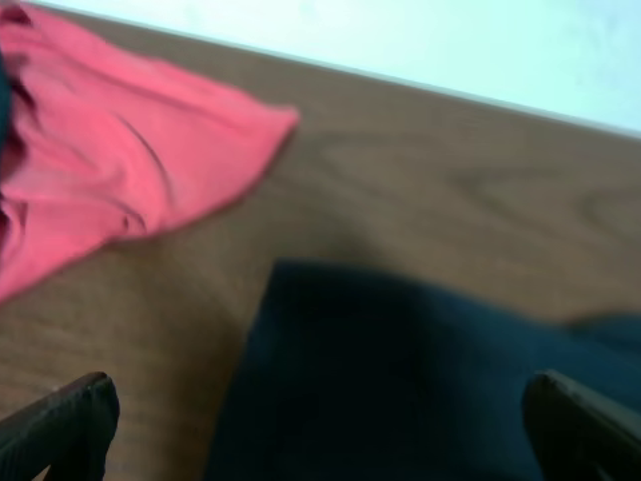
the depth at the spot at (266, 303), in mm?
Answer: The spot at (266, 303) sits about 228 mm away.
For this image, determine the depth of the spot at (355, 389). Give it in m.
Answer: The spot at (355, 389) sits about 0.209 m away.
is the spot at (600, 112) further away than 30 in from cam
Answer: no
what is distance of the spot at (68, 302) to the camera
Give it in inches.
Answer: The camera is 8.3 in from the spot at (68, 302).
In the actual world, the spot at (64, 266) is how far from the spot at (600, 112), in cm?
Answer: 41.1 cm or so.
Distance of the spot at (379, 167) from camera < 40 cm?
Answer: yes
